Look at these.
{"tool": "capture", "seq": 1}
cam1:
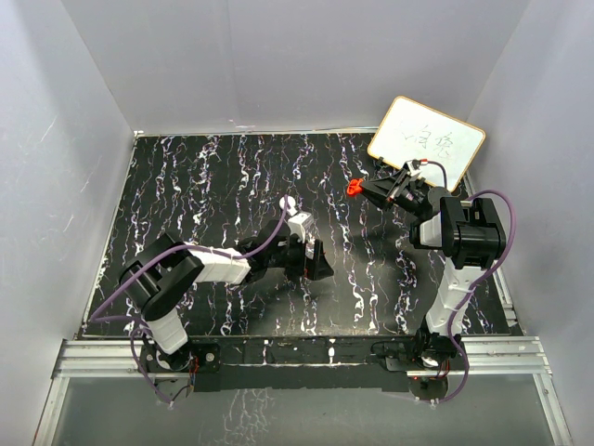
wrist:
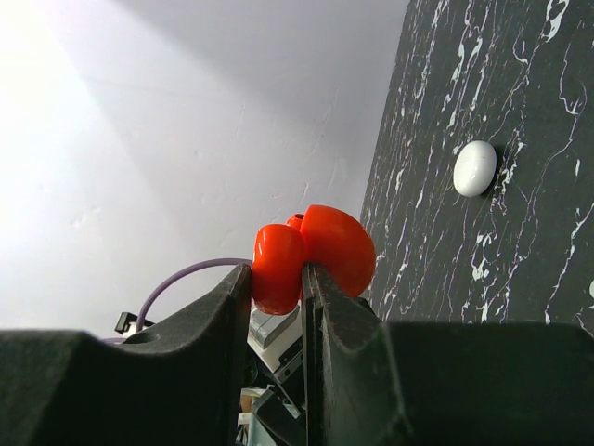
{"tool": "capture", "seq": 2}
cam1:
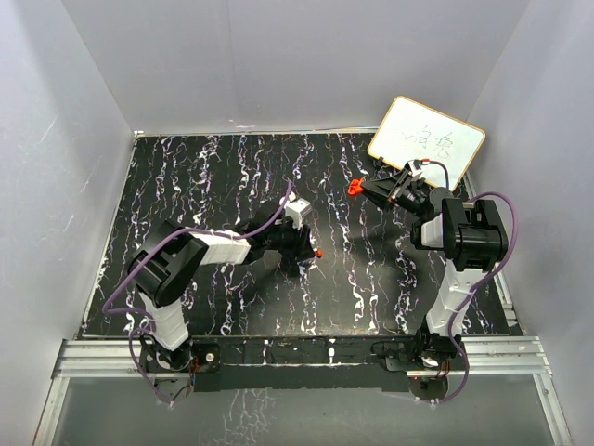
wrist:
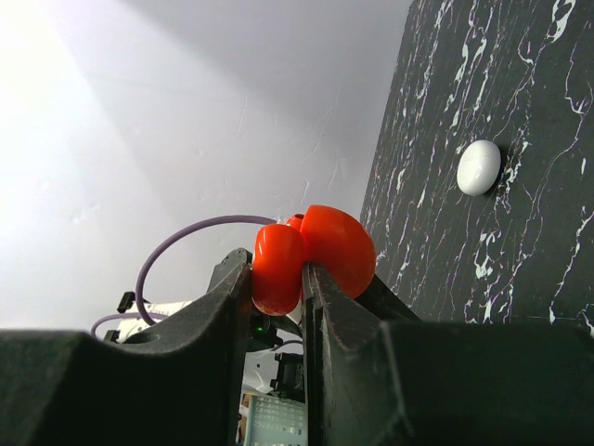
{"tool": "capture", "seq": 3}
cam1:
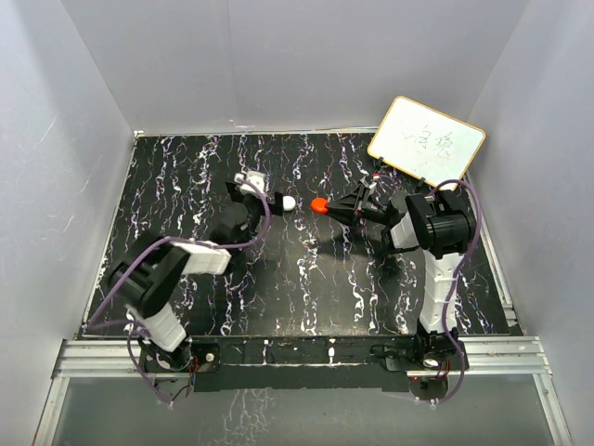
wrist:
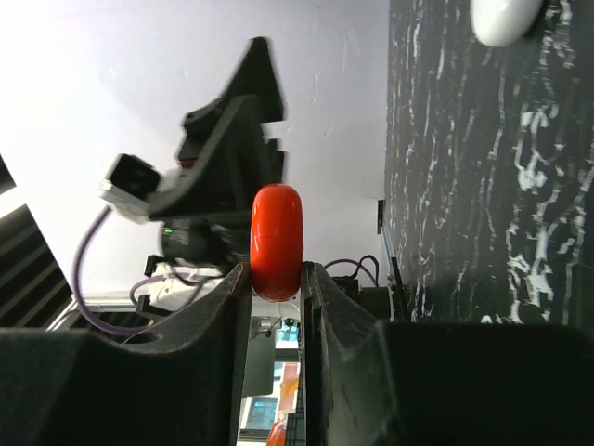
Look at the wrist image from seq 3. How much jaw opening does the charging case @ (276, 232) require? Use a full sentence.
The true width of the charging case @ (276, 232) is 20mm.
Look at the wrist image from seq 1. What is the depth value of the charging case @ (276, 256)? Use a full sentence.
The scene depth at the charging case @ (276, 256) is 132mm.
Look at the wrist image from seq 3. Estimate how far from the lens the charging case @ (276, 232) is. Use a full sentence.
Seen from the camera, the charging case @ (276, 232) lies at a depth of 133mm.
